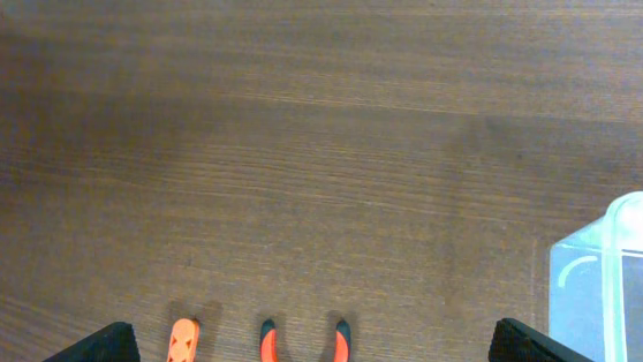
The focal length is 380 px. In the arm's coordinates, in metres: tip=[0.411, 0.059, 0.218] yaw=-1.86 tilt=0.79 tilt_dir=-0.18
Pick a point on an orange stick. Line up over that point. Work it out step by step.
Orange stick: at (186, 329)
Spot straight below the gripper: (345, 338)
Gap right in the picture: about -0.128 m
Gap up in the picture: about 0.006 m
Picture right, in the arm's axes = (cos(yaw), sin(yaw)) = (cos(-1.86), sin(-1.86)) = (-0.285, -0.958)
Picture up, in the arm's axes = (-sin(yaw), cos(yaw)) = (0.958, -0.285)
Move = gap right * picture right + gap up * picture up = -0.128 * (-0.285, -0.958) + 0.006 * (0.958, -0.285) = (0.042, 0.121) m
Goal = tip + move = (0.411, 0.059) + (0.042, 0.121) = (0.453, 0.180) m
Distance to move = sqrt(0.042^2 + 0.121^2) = 0.128 m
Lined up to begin with (within 0.02 m)? 0.128 >= 0.02, so no
